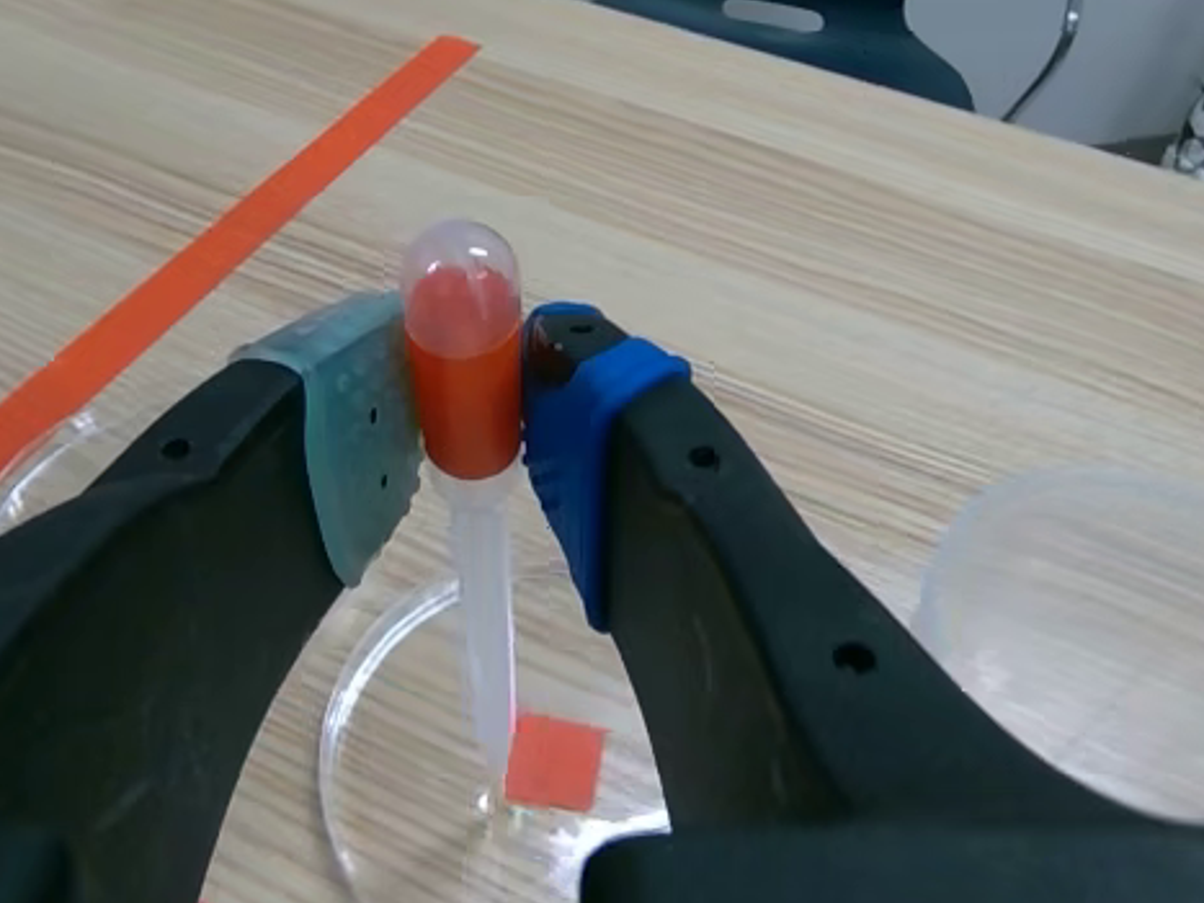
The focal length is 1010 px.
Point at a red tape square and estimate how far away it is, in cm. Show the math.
Pixel: (558, 752)
Endpoints: (547, 806), (561, 722)
Span in pixels = √((561 - 547)² + (806 - 722)²) = 85 px
Physical span ≈ 1.7 cm
Depth = focal length × physical span / span in pixels = 1010 × 1.7 / 85 = 20.2 cm
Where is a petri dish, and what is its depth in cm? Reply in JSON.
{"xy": [1153, 630], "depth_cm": 25.5}
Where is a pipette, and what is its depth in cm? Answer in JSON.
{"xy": [460, 282], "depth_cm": 10.9}
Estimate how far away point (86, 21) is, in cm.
41.9
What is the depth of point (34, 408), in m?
0.27
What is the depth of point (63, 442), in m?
0.27
